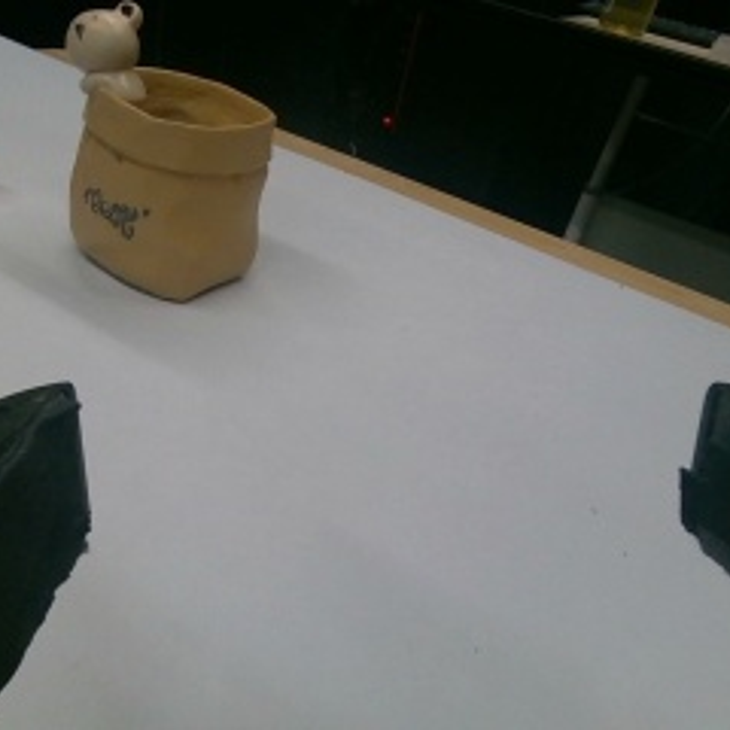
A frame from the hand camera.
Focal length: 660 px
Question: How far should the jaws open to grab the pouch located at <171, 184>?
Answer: About 7.7 centimeters.

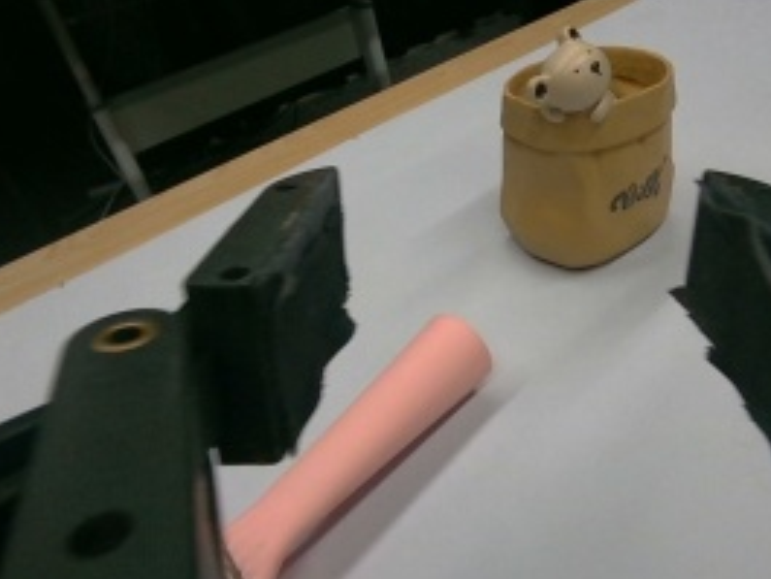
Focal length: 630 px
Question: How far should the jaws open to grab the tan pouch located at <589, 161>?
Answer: About 7.4 centimeters.

